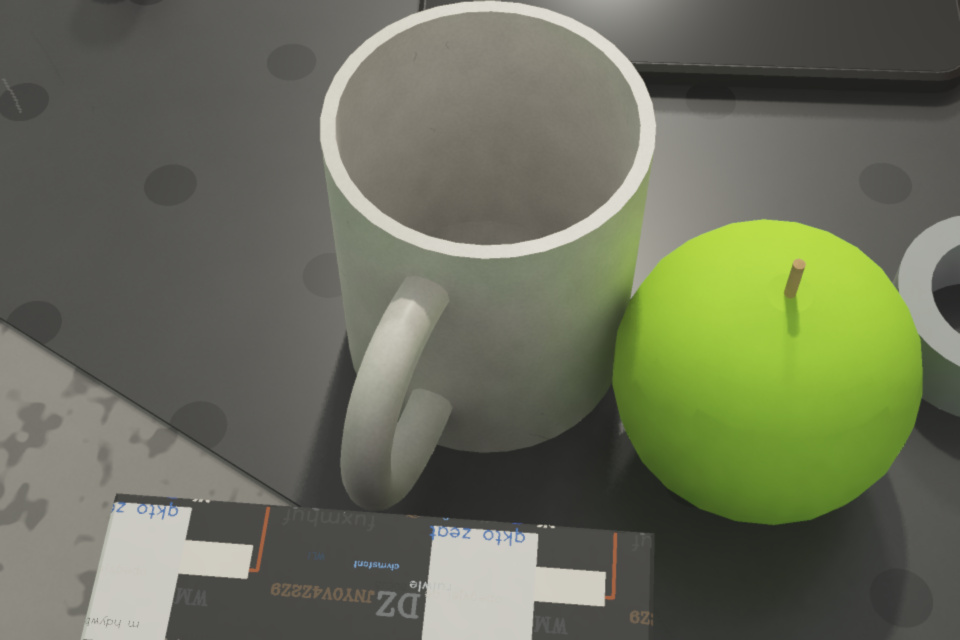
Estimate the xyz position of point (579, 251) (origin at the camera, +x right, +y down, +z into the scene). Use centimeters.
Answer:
(1.9, -1.3, 28.2)

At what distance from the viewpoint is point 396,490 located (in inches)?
11.72

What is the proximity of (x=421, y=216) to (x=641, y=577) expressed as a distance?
0.136 m

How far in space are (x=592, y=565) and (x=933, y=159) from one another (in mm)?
187

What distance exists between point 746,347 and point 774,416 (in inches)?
0.57

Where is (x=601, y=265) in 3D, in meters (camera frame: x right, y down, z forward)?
(0.024, -0.011, 0.293)

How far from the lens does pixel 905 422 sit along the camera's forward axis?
299 millimetres

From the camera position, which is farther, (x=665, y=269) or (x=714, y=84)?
(x=714, y=84)

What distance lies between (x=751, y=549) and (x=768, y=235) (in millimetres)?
73

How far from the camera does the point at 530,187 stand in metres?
0.357

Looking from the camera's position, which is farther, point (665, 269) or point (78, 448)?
point (78, 448)

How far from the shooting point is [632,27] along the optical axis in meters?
0.403

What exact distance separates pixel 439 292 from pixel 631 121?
5.6 cm

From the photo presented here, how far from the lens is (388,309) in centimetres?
28.1

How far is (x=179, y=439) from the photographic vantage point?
34.4 centimetres

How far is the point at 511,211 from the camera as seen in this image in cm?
36.8

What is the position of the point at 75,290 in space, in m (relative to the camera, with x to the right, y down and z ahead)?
(-0.101, -0.007, 0.365)

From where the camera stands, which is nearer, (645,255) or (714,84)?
(645,255)

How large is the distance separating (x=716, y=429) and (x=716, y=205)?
10.4cm

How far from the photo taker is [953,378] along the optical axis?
336 mm

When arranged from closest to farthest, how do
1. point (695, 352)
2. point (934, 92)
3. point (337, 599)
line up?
point (337, 599)
point (695, 352)
point (934, 92)

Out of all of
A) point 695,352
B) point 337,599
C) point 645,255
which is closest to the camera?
point 337,599

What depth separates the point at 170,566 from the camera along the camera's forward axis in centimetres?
25.6
